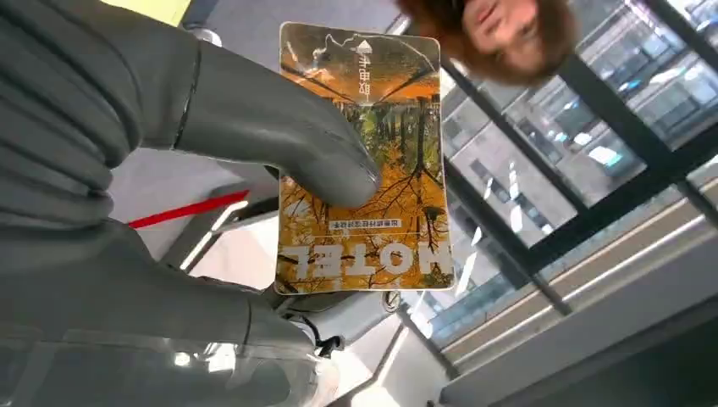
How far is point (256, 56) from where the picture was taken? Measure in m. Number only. 2.19
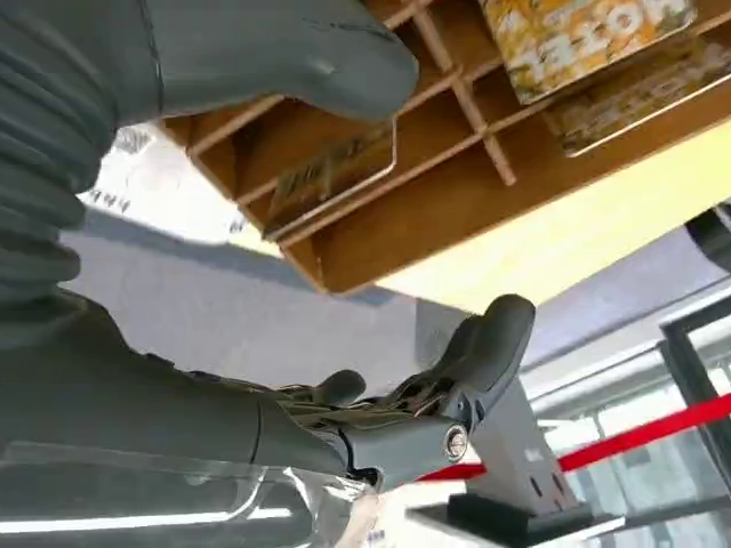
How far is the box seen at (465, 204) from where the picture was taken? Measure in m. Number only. 0.21
